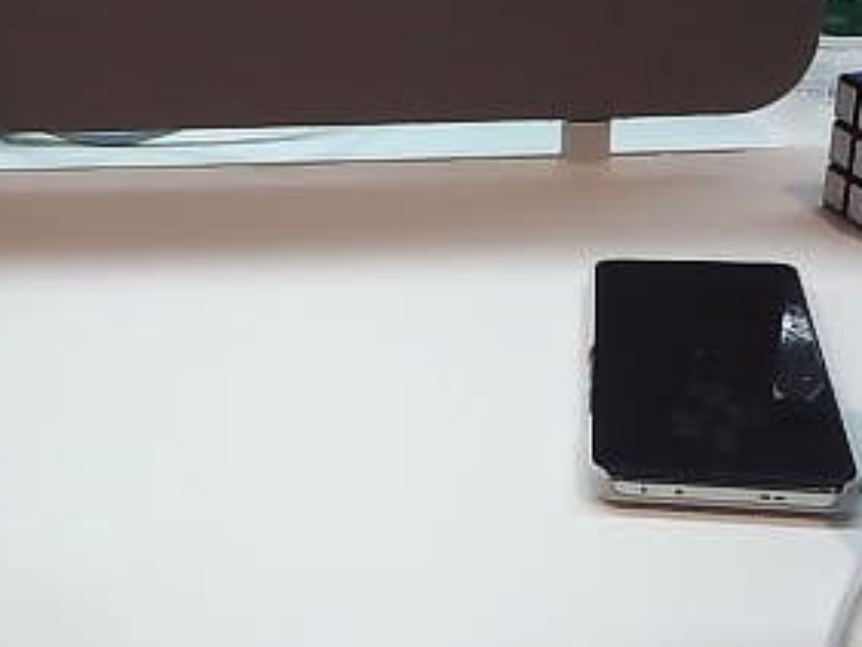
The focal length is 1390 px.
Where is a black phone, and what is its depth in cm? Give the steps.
Location: (716, 412)
Endpoints: (590, 387), (829, 387)
Apparent span = 829 - 590 = 239 px
Real span ≈ 7.4 cm
Depth = focal length · real span / apparent span = 1390 · 7.4 / 239 = 43.0 cm
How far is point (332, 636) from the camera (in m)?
0.358
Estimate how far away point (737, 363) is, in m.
0.454
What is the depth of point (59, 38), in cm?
63.5
